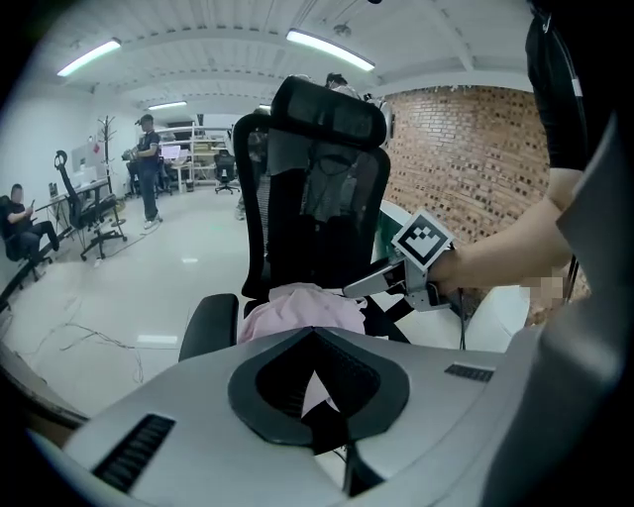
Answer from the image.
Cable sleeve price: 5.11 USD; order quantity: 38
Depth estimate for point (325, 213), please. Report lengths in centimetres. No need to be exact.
I'd say 46 centimeters.
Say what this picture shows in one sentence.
A wide-angle view of a bright workspace shows a black mesh office chair with pink cloth on its seat, while a person's arm reaches in beside a gripper device bearing a square black-and-white marker.
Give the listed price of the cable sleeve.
5.11 USD
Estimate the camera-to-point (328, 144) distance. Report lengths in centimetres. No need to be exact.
The depth is 39 centimeters.
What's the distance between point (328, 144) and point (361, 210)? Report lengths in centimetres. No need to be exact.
24 centimeters or so.
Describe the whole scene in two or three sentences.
A black mesh office chair with a headrest stands in the middle of a white room, with a pale pink cloth on its seat and a marker-tagged gripper next to it at a person's arm. Behind it are a brick-patterned wall on the right and, on the left, people near desks and other chairs on a shiny pale floor. Grey machine-like surfaces with a dark opening fill the foreground.
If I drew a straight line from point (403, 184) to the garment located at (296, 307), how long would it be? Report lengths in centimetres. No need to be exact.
Around 221 centimeters.
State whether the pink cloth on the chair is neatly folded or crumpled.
Crumpled
